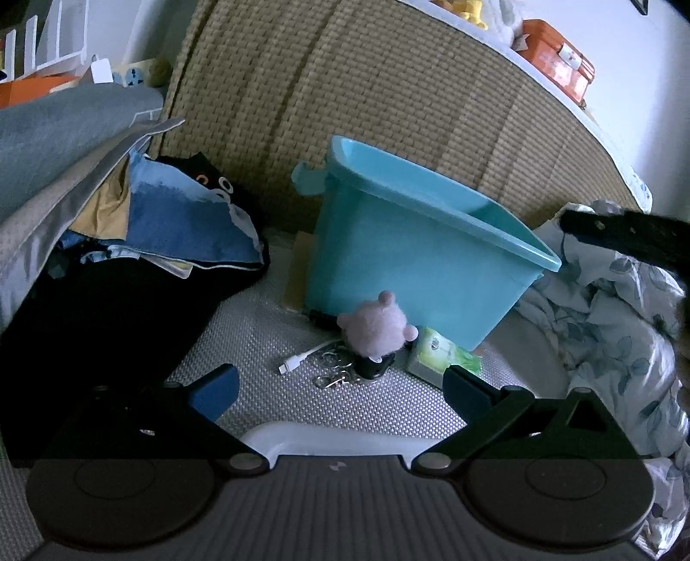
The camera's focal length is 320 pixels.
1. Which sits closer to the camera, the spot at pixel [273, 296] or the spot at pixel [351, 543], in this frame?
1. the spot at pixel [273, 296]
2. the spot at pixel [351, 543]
2
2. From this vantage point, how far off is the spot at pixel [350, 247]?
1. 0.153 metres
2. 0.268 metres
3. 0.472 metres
2
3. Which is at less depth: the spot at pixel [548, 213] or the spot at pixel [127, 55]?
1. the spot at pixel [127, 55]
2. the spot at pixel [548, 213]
1
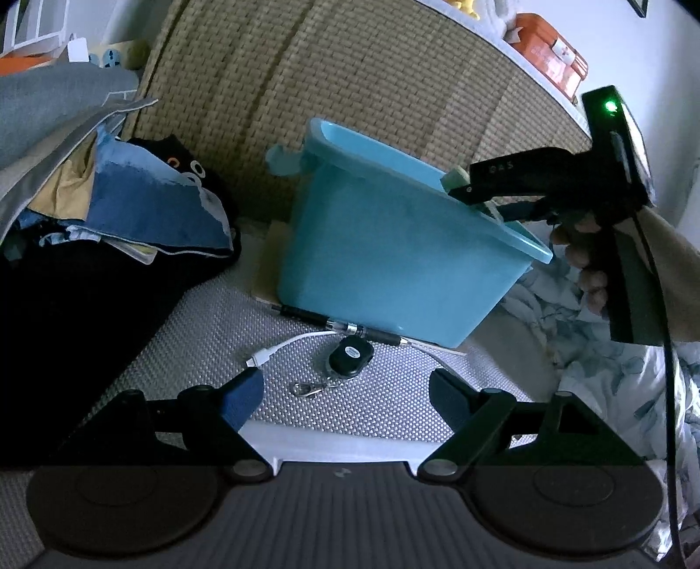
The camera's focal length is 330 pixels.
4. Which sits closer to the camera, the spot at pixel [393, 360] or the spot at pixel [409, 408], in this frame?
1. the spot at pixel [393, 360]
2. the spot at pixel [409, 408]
2
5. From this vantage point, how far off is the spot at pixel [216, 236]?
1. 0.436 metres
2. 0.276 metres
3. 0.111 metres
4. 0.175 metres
2
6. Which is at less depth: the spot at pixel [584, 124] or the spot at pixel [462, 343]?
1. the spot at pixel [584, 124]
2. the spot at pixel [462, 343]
2
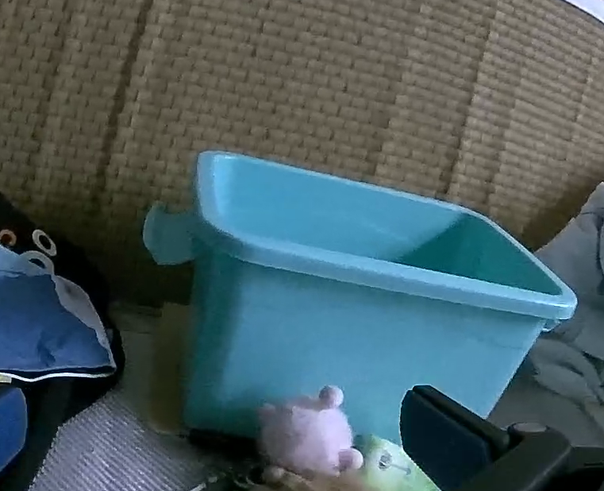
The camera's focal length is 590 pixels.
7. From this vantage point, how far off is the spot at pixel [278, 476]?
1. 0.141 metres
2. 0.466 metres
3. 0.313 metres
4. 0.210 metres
3
